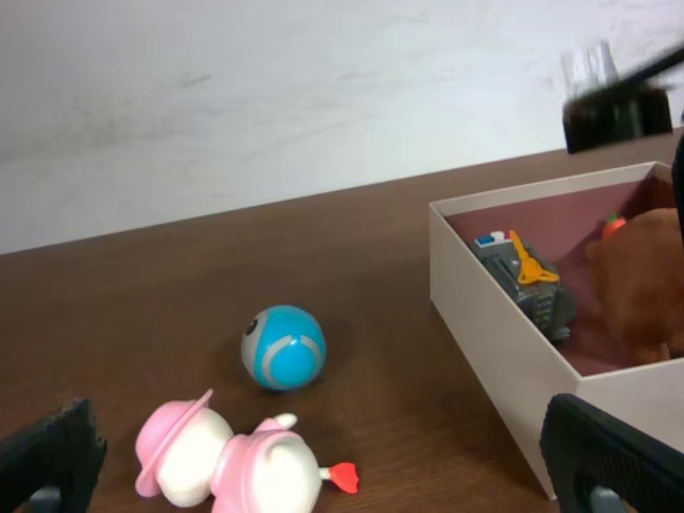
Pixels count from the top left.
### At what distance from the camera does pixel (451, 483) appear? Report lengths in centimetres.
26.1 centimetres

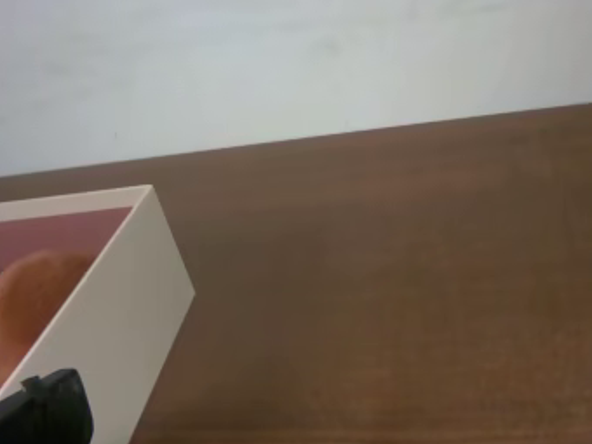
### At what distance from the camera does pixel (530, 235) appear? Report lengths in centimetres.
40.2 centimetres

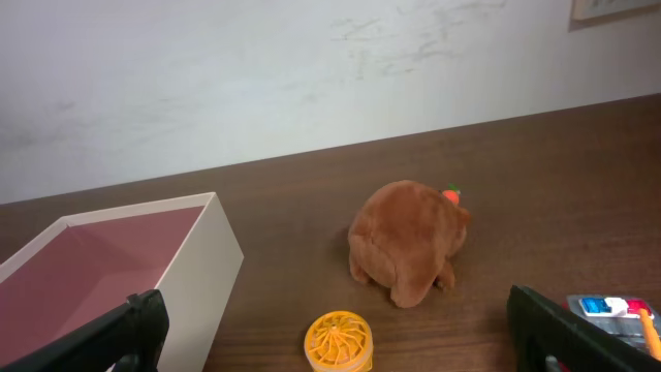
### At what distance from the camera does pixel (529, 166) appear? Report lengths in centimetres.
44.7 centimetres

